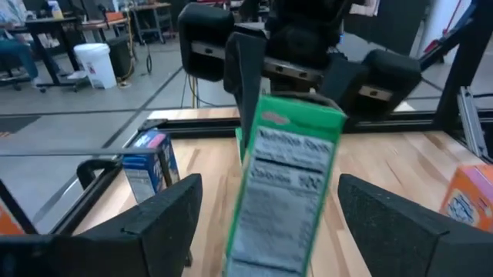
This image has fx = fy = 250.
In the end effector's own frame, reaching the box at 290,153 takes a move of 9 mm right, 10 mm up and 10 mm forward.
